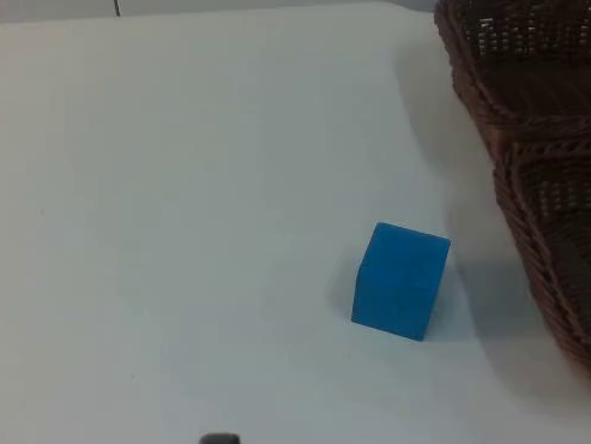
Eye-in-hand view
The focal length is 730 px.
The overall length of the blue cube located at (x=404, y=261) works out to 68 mm.
